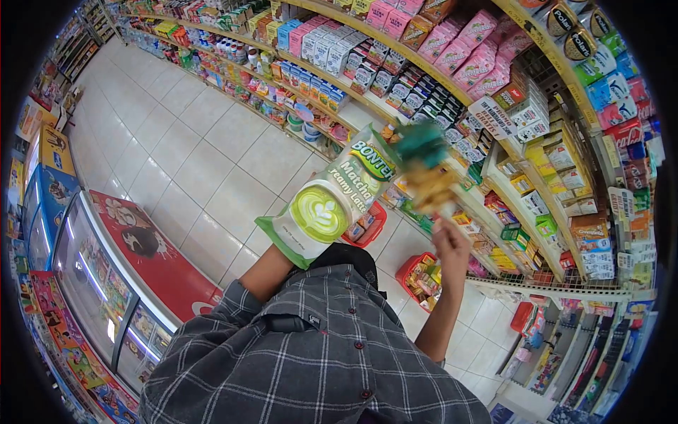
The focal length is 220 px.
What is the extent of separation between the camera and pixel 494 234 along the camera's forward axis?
0.812 m

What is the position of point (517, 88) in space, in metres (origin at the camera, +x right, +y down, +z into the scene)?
(0.406, -0.288, 0.301)

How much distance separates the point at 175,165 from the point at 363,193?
1421 mm

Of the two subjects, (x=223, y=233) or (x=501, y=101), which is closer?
(x=501, y=101)

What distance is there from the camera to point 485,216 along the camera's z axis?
81.2 cm

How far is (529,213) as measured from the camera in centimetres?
59.6

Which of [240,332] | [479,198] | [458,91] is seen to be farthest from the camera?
[479,198]

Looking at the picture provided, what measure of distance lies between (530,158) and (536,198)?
0.262 metres

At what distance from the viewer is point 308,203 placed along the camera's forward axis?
1.103 feet

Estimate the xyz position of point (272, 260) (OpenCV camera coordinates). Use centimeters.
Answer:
(-12.2, 8.3, 38.0)

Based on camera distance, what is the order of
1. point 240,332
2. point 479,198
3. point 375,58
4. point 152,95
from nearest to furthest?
point 240,332
point 375,58
point 479,198
point 152,95

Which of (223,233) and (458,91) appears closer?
(458,91)

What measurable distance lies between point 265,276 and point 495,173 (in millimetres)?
742

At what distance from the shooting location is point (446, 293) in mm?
338

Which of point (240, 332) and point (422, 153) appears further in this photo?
point (422, 153)

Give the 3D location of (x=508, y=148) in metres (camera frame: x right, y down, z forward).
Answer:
(0.452, -0.177, 0.427)

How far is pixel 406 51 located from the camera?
0.405m

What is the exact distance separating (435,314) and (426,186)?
0.245 m

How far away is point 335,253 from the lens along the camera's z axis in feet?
1.630

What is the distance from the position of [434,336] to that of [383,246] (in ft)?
3.364

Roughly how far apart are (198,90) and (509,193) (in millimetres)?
1992

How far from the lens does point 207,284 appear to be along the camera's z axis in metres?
0.934

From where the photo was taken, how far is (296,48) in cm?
59.0
